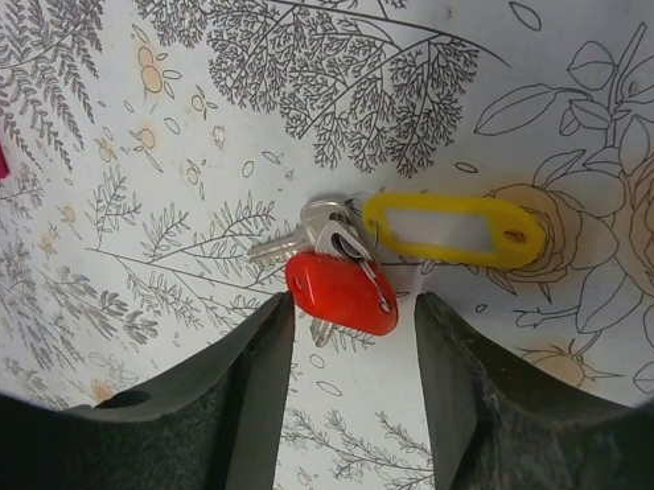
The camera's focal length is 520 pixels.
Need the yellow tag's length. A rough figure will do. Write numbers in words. Five centimetres
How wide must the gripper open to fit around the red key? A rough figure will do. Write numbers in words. Two centimetres
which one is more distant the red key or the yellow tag The red key
